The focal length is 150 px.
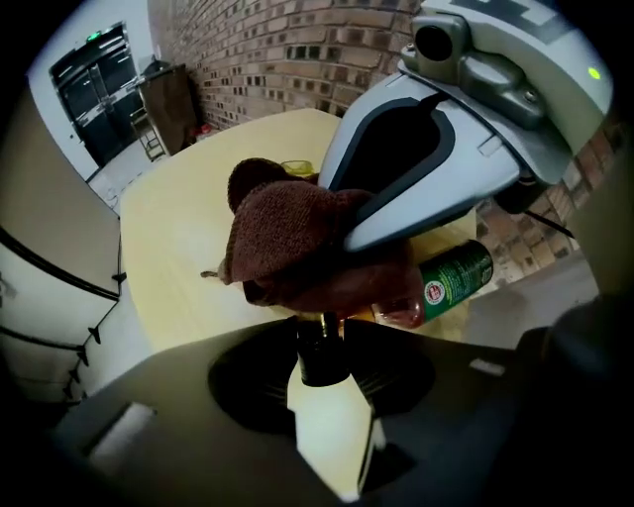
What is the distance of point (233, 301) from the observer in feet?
0.421

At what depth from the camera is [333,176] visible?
101mm

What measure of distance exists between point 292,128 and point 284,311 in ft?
1.311

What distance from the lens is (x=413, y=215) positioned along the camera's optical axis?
7.1cm

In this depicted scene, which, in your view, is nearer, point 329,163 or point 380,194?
point 380,194

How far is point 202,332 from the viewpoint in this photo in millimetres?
110

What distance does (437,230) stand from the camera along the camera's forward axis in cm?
21.0

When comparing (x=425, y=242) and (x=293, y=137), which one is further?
(x=293, y=137)

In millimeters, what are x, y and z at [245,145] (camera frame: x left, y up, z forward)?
(152, 214, 251)

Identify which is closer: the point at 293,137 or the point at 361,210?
the point at 361,210

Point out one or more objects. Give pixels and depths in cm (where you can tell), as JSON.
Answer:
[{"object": "amber bottle", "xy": [451, 284]}, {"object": "brown cloth", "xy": [292, 243]}, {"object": "black cap", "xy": [319, 350], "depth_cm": 7.1}]

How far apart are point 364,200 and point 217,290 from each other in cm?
15.4

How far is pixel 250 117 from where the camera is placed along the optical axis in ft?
2.138

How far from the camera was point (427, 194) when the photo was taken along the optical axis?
0.065 m

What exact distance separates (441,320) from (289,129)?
468 millimetres

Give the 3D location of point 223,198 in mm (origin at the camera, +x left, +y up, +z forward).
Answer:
(134, 71, 182)

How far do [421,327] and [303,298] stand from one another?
14.7 cm

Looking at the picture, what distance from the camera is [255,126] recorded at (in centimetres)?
29.9
